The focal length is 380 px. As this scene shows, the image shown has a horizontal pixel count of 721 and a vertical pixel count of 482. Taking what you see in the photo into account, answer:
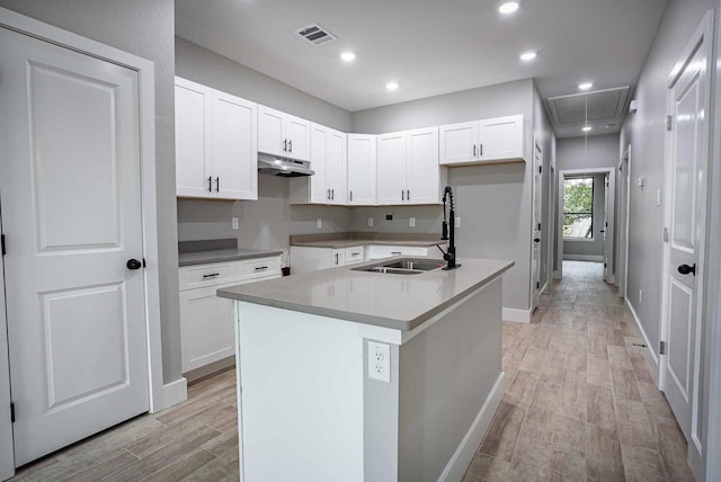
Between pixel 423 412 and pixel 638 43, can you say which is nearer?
pixel 423 412

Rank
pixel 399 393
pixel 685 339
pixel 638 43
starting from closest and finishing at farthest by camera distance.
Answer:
pixel 399 393 → pixel 685 339 → pixel 638 43

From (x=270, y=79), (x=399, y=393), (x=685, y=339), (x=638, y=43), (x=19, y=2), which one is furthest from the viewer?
(x=270, y=79)

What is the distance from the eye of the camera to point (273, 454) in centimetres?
152

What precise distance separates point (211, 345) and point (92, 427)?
0.89 m

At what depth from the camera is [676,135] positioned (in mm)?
2371

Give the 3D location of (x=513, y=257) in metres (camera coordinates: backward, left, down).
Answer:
(-4.51, -1.81, 0.19)

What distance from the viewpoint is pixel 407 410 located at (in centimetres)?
126

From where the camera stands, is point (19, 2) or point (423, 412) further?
point (19, 2)

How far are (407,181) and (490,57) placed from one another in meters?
1.65

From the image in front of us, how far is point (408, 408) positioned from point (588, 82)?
15.6 ft

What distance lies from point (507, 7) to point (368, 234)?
3.27m

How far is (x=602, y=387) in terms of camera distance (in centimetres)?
273

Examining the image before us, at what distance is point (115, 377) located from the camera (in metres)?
2.19

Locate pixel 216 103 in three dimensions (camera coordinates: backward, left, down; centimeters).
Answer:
(-316, 120, -115)

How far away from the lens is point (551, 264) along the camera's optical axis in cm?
714

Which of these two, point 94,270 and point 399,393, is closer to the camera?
point 399,393

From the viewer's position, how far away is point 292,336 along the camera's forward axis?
1.43 meters

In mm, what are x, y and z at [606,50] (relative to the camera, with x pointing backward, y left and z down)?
(-3607, -2339, -1815)

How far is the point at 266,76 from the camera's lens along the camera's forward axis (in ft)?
13.6

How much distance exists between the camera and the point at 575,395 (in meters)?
2.61

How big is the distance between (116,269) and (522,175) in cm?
407

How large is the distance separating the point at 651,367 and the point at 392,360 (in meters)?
2.91
